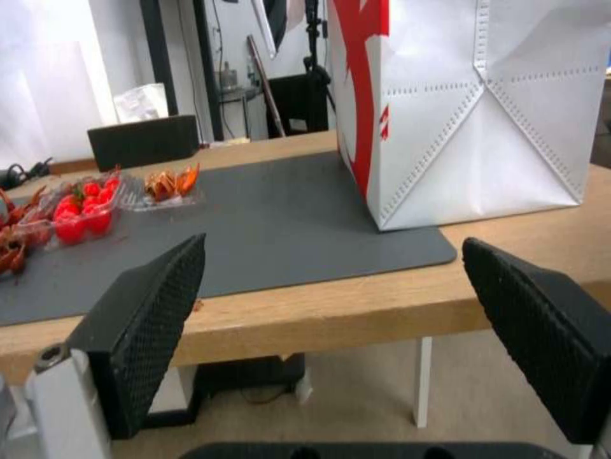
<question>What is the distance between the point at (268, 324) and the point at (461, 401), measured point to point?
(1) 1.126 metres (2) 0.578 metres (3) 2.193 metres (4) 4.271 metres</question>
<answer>(1) 1.126 metres</answer>
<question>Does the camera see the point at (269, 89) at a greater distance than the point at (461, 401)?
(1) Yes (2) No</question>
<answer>(1) Yes</answer>
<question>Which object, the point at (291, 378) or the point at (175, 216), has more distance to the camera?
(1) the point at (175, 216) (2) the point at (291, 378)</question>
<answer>(2) the point at (291, 378)</answer>
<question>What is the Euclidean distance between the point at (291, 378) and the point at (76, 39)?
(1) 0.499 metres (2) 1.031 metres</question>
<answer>(2) 1.031 metres</answer>
